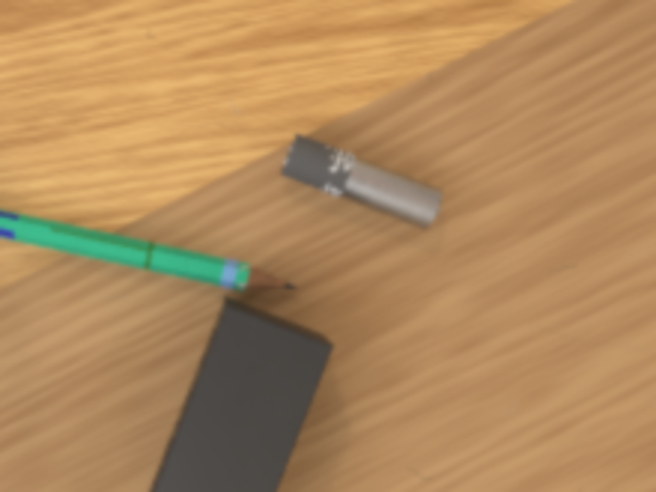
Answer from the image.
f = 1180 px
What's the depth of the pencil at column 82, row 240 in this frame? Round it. In this image, the depth of the pencil at column 82, row 240 is roughly 0.37 metres.
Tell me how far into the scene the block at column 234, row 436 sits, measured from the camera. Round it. The depth at the block at column 234, row 436 is 0.35 metres.
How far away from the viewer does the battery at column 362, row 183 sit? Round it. The distance from the camera to the battery at column 362, row 183 is 0.37 metres.
